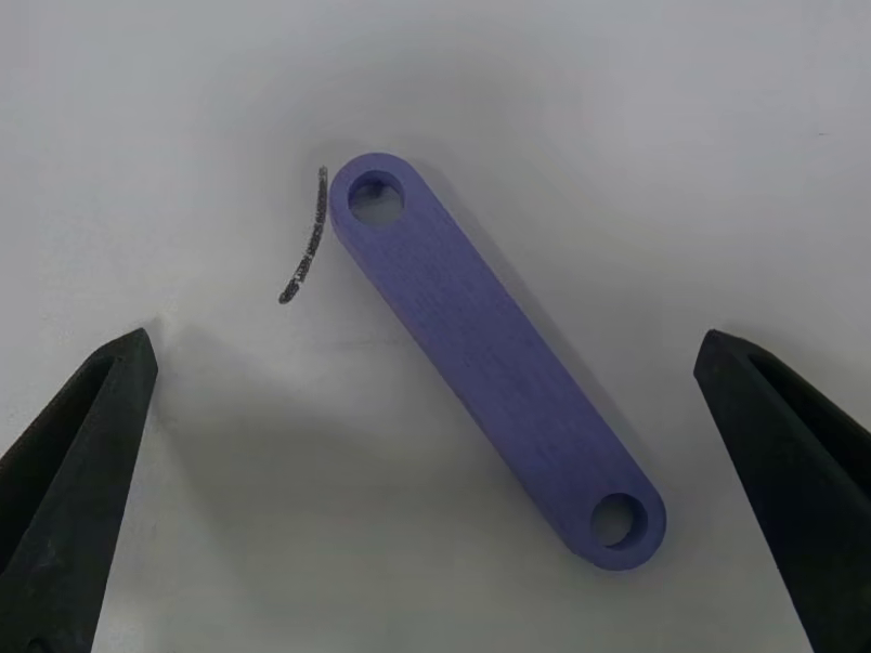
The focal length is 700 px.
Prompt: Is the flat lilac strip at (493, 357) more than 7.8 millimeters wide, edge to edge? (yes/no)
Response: yes

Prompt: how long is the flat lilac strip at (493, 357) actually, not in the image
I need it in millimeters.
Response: 88 millimeters.

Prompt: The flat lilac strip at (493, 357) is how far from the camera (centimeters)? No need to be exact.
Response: It's about 12 centimeters away.

